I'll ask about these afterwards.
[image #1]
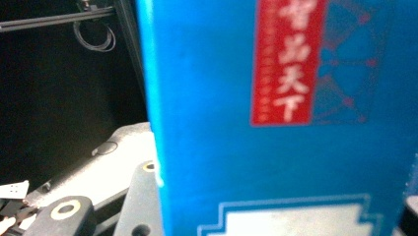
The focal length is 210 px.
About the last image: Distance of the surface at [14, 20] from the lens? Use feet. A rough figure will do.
~3 feet.
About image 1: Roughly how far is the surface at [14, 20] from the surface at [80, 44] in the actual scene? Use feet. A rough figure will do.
~1 foot.
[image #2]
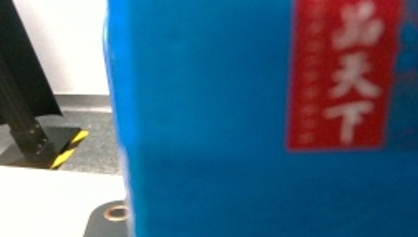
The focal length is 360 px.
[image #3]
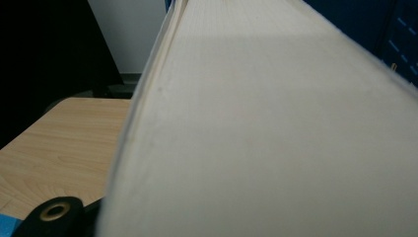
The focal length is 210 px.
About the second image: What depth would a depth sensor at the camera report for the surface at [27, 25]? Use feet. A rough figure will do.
~5 feet.
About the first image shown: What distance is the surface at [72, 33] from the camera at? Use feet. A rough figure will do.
~4 feet.
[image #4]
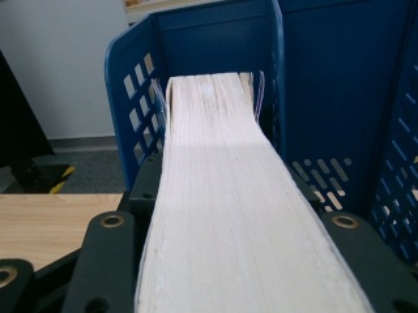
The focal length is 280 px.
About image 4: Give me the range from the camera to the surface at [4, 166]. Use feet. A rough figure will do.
~5 feet.
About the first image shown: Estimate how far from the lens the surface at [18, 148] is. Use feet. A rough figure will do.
~4 feet.
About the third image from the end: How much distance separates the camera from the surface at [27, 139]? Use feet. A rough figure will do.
~5 feet.
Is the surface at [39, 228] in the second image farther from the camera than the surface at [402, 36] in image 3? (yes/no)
Yes.
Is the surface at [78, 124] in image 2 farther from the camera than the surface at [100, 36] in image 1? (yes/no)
Yes.
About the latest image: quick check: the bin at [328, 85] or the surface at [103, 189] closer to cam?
The bin at [328, 85].
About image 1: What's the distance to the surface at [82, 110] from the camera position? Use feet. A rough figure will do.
~5 feet.
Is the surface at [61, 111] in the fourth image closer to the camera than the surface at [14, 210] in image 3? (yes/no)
No.
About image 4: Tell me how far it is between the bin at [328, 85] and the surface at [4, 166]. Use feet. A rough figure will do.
~6 feet.
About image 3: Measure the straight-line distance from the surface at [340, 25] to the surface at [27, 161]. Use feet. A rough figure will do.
~2 feet.
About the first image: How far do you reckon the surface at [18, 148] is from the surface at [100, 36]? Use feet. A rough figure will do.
~3 feet.
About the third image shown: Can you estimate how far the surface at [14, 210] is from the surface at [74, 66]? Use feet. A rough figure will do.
~4 feet.
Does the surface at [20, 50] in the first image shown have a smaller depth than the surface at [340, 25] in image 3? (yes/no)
No.
